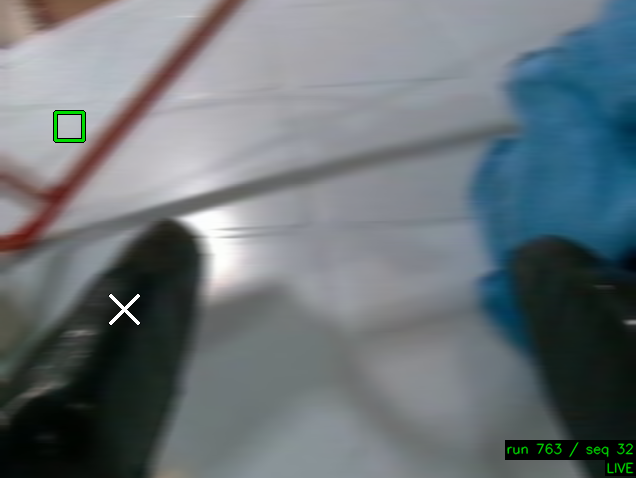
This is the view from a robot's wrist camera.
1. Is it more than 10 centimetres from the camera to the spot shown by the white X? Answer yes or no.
no
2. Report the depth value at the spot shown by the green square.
around 23.7 centimetres
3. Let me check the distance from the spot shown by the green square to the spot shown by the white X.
around 20.7 centimetres
